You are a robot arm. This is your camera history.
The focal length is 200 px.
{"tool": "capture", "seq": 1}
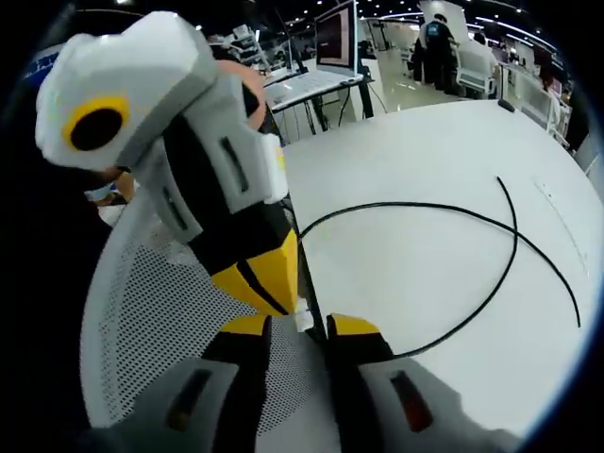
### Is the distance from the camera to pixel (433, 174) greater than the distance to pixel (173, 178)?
Yes

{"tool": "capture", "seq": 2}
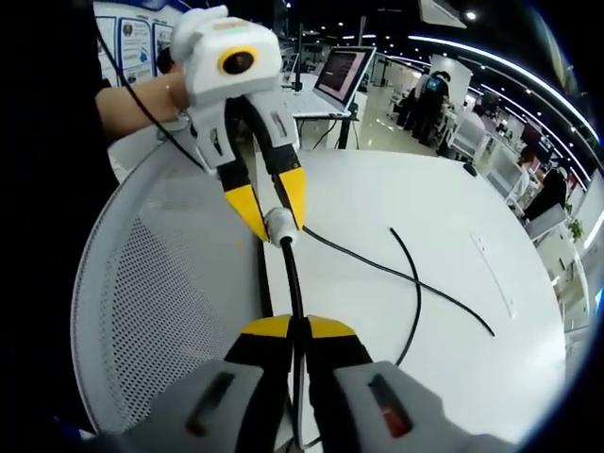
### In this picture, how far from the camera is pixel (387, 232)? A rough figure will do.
0.42 m

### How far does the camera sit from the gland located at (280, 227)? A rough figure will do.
0.14 m

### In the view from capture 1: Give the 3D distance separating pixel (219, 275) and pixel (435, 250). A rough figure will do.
0.28 m

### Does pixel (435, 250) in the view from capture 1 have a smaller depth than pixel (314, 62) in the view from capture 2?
Yes

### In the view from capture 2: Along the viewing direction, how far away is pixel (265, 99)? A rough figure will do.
0.14 m

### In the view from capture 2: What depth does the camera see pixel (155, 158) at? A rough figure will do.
0.18 m

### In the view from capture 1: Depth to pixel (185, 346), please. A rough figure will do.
0.14 m

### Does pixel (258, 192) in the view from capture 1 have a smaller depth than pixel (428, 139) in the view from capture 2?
Yes

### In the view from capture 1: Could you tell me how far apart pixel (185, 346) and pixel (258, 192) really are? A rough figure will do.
0.17 m

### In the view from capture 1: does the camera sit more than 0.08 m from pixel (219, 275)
Yes

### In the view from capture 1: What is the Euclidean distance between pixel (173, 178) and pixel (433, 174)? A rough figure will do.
0.42 m

